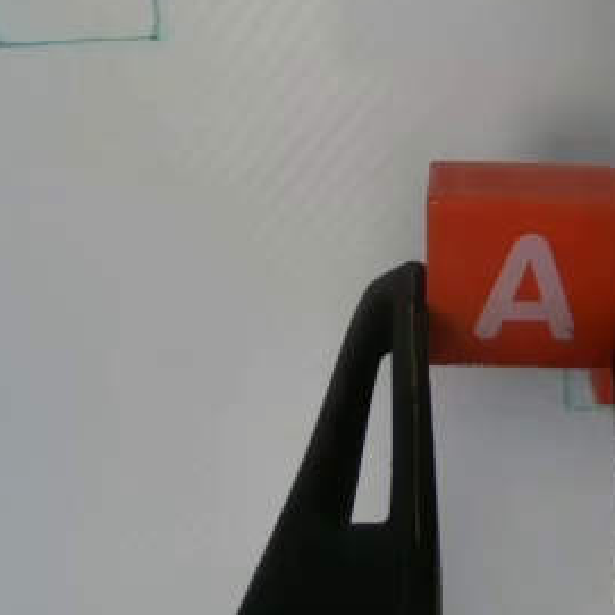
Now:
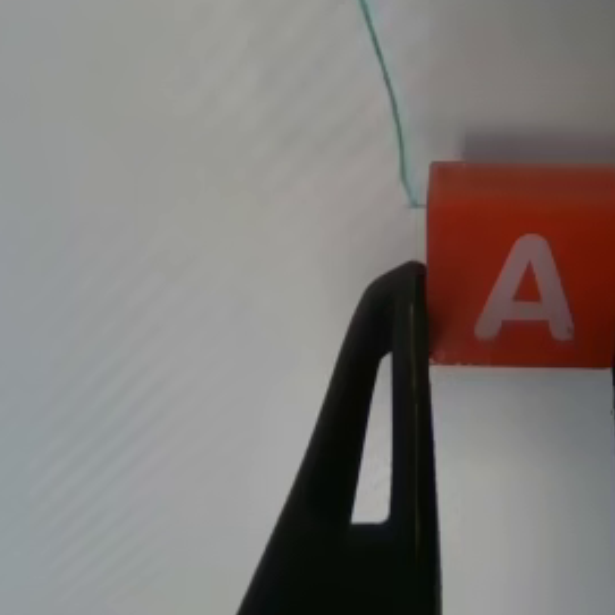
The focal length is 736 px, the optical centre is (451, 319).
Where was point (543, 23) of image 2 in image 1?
out of view
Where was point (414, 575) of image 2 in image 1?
on the gripper
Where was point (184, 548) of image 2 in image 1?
out of view
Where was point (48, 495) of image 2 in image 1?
out of view
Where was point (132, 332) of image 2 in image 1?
out of view
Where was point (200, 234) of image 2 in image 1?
out of view
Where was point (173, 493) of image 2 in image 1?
out of view
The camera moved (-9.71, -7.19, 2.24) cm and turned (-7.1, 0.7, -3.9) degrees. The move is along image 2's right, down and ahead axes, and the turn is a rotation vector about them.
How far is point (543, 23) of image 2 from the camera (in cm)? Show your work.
Match in image 1: out of view, so can't triangulate
Estimated depth ≈ 11.9 cm
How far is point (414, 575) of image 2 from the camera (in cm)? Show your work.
Match in image 1: it moves with the camera, so can't triangulate
Estimated depth ≈ 7.4 cm
